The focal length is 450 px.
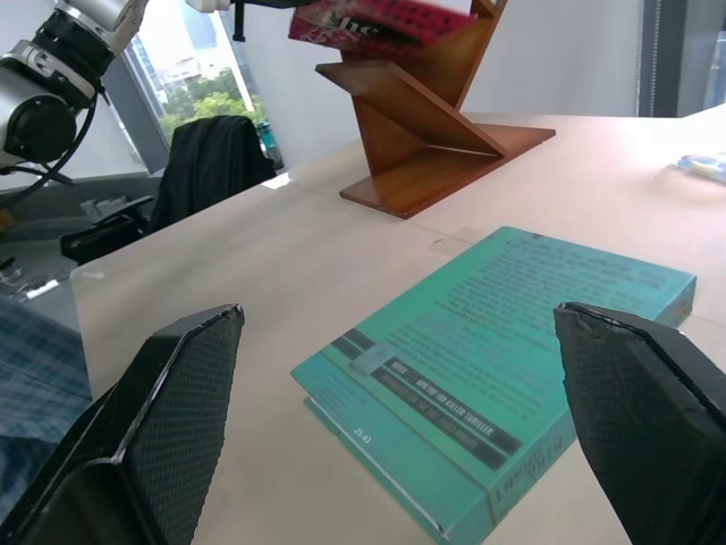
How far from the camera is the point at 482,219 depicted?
454mm

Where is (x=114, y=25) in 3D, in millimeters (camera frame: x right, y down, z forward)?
(-215, -218, 393)

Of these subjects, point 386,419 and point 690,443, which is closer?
point 690,443

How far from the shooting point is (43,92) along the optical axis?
0.366m

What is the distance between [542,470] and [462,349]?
0.082 meters

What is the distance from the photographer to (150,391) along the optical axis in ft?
0.212

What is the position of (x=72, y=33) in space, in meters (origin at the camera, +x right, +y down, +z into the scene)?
(-0.242, -0.203, 0.377)

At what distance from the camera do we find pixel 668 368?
6.8 centimetres

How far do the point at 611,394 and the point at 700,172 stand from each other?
1.423 ft

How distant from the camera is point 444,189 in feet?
1.744

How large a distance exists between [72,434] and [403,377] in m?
0.222

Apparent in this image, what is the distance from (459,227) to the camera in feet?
1.489

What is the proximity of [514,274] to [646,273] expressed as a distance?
0.267 ft

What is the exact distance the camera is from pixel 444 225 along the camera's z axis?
47.0cm

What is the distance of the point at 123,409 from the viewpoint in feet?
0.205

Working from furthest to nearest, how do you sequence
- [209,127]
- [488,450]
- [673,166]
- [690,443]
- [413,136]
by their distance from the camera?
[209,127]
[413,136]
[673,166]
[488,450]
[690,443]

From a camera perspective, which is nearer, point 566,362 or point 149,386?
point 149,386
